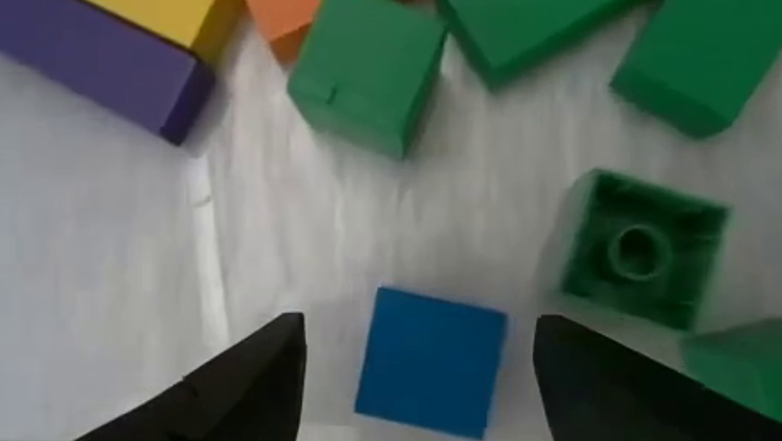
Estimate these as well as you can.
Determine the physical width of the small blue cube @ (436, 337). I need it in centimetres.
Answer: Best guess: 2.9 centimetres.
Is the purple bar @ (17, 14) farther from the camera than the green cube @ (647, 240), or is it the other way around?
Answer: The purple bar lies farther out.
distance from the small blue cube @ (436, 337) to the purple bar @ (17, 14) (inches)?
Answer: Estimated: 5.7 inches.
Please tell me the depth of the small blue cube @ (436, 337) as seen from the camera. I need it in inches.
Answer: 4.9 inches.
